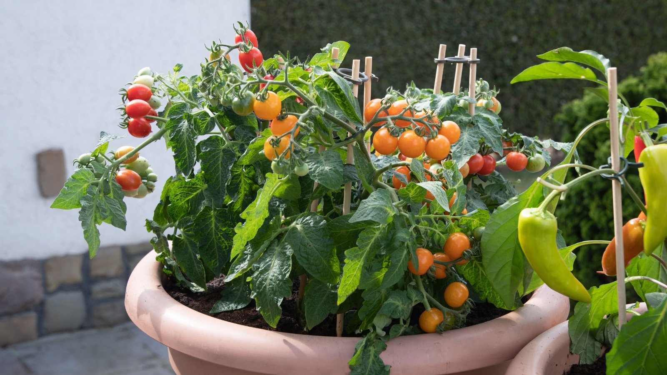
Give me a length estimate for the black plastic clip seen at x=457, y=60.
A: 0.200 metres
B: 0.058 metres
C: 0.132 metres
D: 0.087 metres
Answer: B
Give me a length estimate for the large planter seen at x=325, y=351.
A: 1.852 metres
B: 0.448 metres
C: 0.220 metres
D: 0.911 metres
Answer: B
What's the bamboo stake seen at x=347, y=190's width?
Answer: 0.009 metres
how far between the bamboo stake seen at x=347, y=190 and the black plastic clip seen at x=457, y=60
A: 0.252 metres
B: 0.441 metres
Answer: A
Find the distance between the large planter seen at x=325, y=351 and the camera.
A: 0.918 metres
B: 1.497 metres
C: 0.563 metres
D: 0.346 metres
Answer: A
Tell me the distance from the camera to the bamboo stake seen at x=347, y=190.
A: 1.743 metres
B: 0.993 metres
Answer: B
